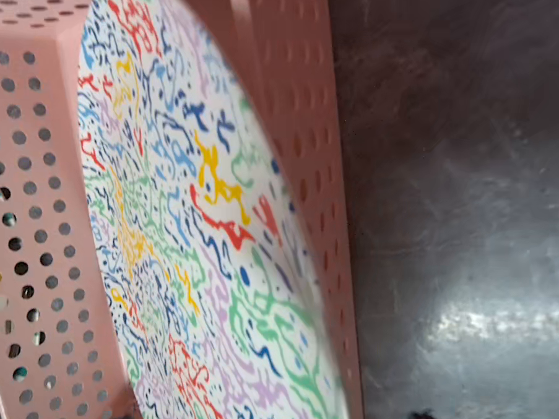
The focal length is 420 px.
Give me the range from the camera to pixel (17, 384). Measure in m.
Roughly 0.249 metres

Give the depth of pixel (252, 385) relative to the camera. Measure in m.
Roughly 0.142 metres

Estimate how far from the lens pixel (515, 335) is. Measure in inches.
Roughly 6.8 inches

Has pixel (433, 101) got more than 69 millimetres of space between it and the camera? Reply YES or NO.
YES

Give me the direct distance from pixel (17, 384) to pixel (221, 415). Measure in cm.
Roughly 16.1 centimetres

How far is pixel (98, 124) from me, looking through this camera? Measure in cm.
Roughly 19.1 centimetres

